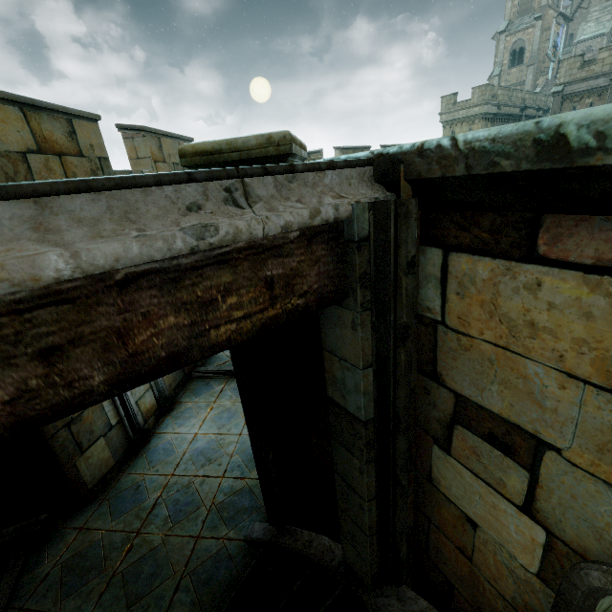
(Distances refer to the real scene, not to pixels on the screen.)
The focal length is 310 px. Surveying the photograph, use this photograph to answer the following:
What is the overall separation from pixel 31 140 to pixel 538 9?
58.0 metres

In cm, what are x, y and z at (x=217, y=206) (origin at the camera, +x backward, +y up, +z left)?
(-111, 36, 32)

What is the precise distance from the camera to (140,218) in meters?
0.97

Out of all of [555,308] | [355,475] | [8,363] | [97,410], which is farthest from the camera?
[97,410]

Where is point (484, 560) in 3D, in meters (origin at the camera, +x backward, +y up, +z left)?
(-1.87, -1.56, -1.09)

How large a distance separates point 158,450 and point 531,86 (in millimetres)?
56404

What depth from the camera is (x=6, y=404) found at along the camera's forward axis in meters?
0.84

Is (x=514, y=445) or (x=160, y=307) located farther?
(x=514, y=445)

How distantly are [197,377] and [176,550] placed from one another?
169 inches

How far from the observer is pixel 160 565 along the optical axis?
4043mm

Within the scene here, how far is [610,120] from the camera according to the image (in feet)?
2.69

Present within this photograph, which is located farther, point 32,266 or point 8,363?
point 8,363

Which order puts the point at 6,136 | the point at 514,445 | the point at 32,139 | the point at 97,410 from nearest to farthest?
the point at 514,445, the point at 6,136, the point at 32,139, the point at 97,410

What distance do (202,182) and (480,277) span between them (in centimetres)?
124

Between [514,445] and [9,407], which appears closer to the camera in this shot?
[9,407]

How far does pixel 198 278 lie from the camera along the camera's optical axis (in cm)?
109

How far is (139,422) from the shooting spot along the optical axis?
601 cm

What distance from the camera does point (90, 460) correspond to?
196 inches

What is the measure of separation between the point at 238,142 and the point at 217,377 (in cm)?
668

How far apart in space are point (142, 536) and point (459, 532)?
4.54m

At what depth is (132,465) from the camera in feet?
18.4

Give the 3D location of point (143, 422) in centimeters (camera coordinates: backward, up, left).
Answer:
(-621, -236, 329)

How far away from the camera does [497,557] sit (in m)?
1.77
